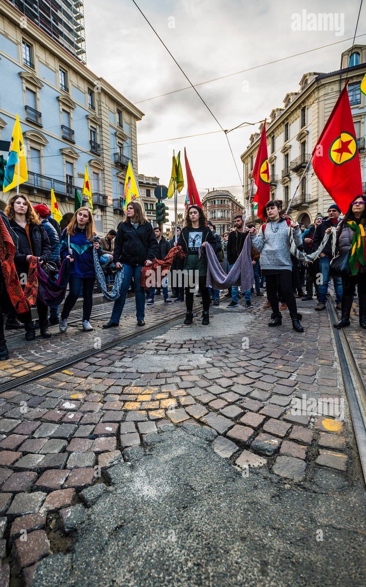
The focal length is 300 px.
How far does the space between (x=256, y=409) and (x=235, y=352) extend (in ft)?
4.96

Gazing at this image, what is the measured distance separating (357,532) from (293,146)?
39.2 meters

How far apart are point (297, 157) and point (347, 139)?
31.4 meters

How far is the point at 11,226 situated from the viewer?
4.17 meters

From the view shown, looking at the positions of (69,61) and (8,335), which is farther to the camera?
(69,61)

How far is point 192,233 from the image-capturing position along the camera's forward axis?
5.95 m

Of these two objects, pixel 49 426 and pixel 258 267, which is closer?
pixel 49 426

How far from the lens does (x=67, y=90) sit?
2511 cm

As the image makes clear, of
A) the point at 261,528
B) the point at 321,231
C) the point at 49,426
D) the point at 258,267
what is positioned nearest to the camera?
the point at 261,528

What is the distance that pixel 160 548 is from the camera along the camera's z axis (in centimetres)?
120

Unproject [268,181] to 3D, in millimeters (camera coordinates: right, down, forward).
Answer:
(1798, -2365, 6562)

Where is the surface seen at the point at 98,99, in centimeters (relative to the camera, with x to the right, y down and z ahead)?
(-804, -1842, 2899)

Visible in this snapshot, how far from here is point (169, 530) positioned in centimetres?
128

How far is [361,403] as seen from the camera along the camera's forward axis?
2.43 meters

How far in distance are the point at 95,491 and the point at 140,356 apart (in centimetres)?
223

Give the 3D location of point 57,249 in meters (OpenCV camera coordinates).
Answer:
(-2.11, -0.74, 5.03)

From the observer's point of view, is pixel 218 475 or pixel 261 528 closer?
pixel 261 528

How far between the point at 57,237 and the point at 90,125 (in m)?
27.9

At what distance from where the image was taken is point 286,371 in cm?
315

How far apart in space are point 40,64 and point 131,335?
2650 centimetres

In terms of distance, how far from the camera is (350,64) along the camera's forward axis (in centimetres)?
3080

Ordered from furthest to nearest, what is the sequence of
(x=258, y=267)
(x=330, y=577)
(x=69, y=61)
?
1. (x=69, y=61)
2. (x=258, y=267)
3. (x=330, y=577)

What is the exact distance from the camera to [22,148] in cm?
945
